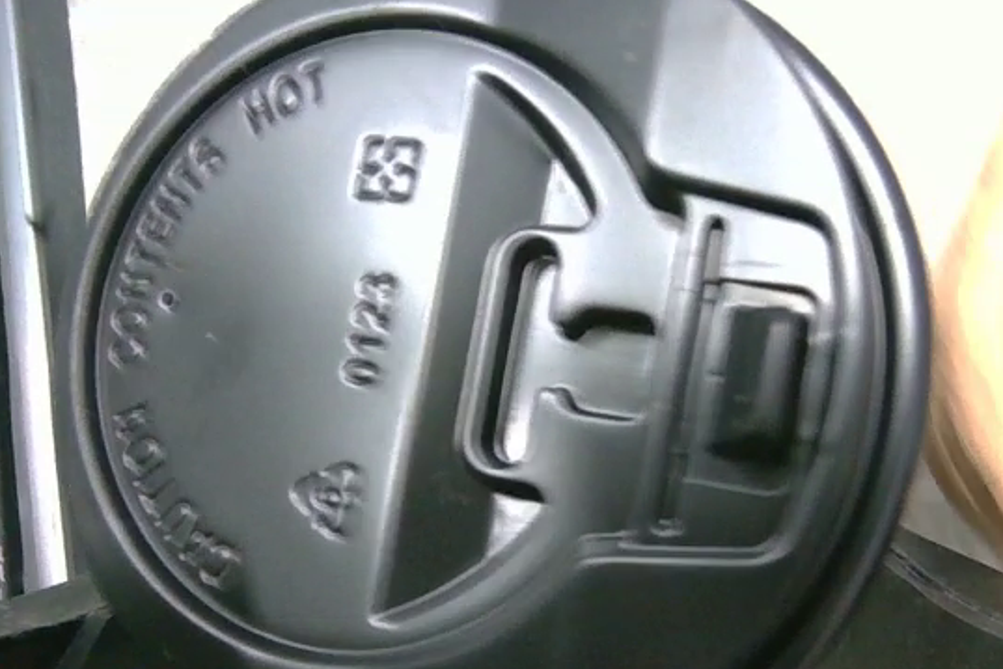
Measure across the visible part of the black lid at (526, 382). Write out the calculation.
Real size: about 8.2 cm
Edge pixels: (69, 382), (927, 382)
Size in pixels = 927 - 69 = 858 px
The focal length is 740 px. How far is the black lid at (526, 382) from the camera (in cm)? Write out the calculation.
Depth = focal length * real size / size in pixels = 740 * 8.2 / 858 = 7.1 cm
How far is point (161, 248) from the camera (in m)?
0.073
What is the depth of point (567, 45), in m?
0.066
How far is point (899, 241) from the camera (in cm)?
6.2
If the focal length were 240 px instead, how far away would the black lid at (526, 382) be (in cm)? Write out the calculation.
Depth = focal length * real size / size in pixels = 240 * 8.2 / 858 = 2.3 cm
